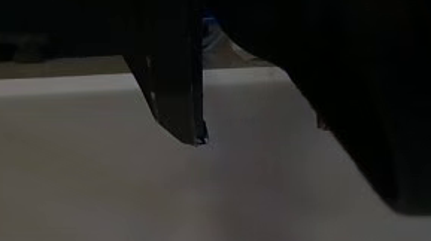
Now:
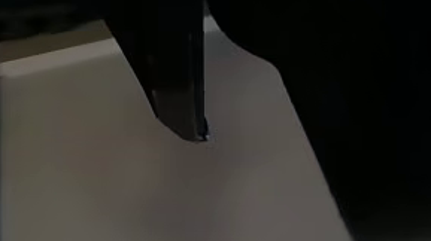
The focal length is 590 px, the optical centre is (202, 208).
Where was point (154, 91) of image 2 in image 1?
on the gripper
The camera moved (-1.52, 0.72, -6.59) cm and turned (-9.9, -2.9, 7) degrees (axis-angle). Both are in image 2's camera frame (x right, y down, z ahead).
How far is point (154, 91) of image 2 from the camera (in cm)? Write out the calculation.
Match in image 1: it moves with the camera, so can't triangulate
Depth by eye ≈ 8.2 cm
